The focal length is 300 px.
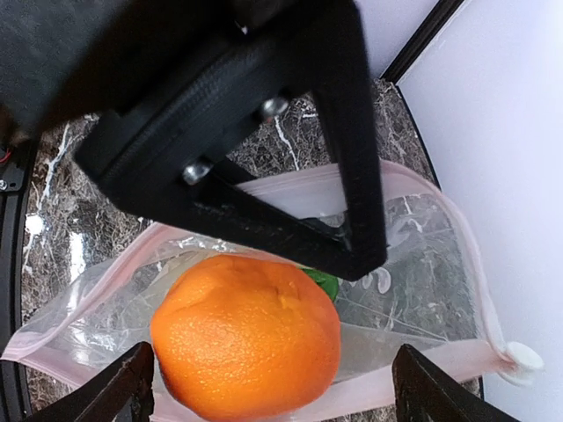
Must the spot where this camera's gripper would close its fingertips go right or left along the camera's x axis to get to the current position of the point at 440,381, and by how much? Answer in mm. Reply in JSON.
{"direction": "right", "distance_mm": 46}

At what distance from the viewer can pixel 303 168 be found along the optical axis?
0.464 m

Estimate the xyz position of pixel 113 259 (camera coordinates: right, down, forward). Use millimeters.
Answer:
(-198, 60, 337)

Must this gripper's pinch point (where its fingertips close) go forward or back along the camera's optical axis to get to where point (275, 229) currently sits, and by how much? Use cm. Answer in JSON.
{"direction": "back", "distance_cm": 1.7}

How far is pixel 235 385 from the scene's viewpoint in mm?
81

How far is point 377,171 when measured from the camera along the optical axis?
0.071m

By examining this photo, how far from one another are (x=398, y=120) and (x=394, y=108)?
32 mm

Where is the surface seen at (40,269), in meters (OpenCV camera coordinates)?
(-0.296, 0.074, 0.301)

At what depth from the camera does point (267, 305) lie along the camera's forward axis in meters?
0.095

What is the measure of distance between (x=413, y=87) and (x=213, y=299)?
69.7cm

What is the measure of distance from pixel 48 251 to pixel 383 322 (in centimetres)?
47.3

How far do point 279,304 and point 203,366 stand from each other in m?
0.032

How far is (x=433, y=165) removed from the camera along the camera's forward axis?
0.576m

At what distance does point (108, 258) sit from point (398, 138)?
0.545 metres

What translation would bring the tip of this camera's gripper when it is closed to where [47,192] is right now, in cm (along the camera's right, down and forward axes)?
(-31.4, -7.8, 24.3)

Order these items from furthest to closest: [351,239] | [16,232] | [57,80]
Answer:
[16,232] → [351,239] → [57,80]

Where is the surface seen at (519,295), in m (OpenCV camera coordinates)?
(0.423, 0.145, 0.384)

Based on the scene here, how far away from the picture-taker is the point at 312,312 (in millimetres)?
100

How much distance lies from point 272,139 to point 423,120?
370 mm

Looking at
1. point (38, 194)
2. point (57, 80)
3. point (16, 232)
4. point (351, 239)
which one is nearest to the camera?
point (57, 80)

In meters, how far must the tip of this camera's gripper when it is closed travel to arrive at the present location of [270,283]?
0.028

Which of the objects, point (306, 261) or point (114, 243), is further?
point (114, 243)

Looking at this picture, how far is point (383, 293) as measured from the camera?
0.418m

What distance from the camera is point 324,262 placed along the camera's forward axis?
8.7 cm

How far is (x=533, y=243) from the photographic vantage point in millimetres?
364

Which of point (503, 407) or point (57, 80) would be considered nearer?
point (57, 80)
